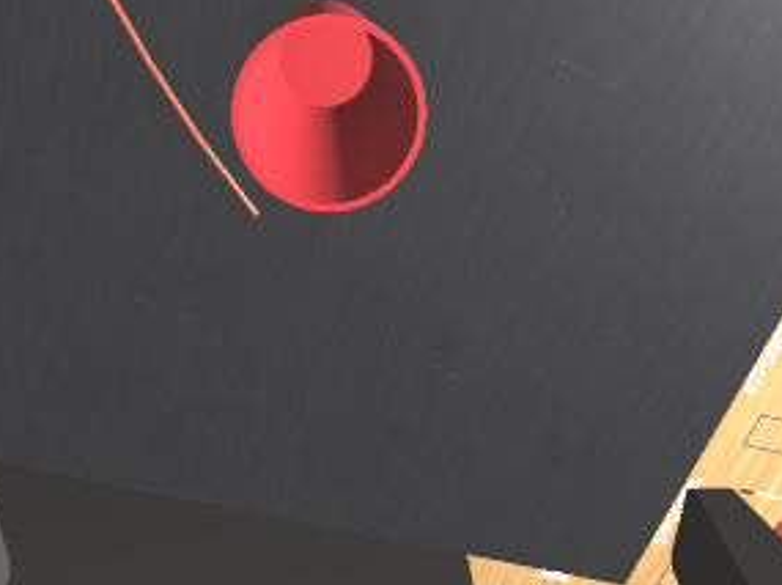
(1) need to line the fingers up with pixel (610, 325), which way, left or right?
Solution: Right.
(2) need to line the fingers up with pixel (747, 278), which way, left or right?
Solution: Right.
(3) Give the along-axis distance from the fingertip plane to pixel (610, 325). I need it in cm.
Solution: Approx. 35.3 centimetres.
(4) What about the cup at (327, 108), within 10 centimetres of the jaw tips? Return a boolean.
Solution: False
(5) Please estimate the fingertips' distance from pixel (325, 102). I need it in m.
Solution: Approx. 0.350 metres.
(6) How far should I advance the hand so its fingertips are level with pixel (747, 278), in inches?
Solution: Approx. 14.0 inches.
